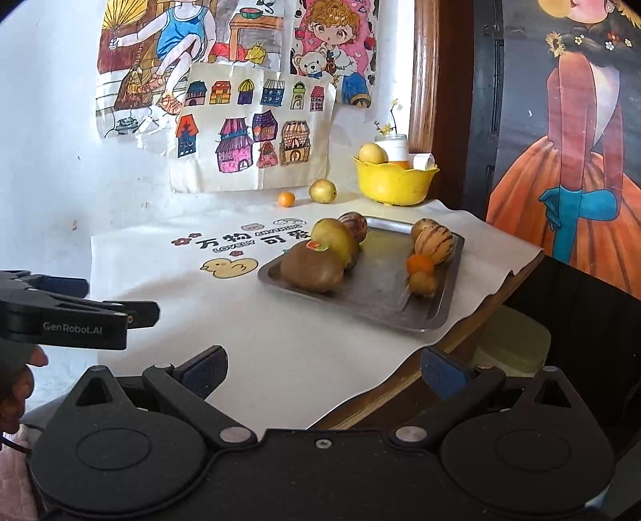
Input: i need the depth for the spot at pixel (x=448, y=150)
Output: Around 74.9 centimeters.
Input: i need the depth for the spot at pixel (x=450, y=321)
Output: Around 27.2 centimeters.
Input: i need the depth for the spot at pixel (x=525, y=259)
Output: Around 44.0 centimeters.
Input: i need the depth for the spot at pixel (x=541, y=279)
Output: Around 73.6 centimeters.
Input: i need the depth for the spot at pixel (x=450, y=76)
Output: Around 63.5 centimeters.
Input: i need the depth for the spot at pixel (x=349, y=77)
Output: Around 61.8 centimeters.
